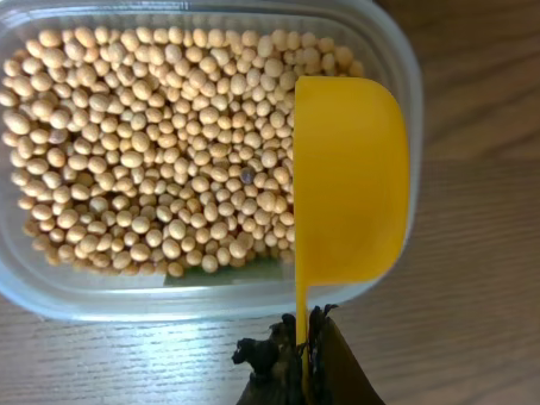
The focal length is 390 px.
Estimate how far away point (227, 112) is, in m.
0.155
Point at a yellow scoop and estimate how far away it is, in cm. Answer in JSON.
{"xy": [350, 138], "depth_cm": 9.8}
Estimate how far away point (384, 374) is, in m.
0.257
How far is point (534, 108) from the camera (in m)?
0.215
